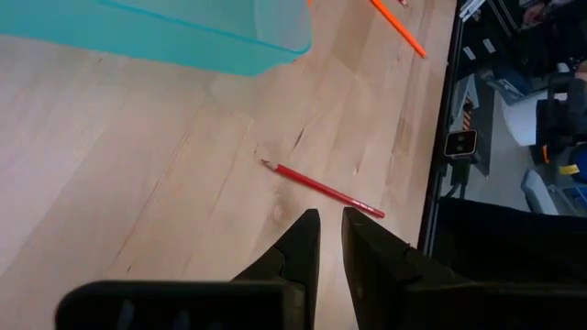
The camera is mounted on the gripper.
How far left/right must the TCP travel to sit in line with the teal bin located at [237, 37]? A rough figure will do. Left: 5cm.
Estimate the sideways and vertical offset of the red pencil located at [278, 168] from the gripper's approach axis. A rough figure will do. Left: 3cm and down: 4cm.
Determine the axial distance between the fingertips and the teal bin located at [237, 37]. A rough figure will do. About 12cm.
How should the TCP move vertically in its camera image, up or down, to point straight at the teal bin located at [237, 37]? Up.
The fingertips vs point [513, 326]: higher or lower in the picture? Higher.
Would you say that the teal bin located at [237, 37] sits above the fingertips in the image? Yes.
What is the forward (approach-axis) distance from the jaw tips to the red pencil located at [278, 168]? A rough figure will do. About 17cm.
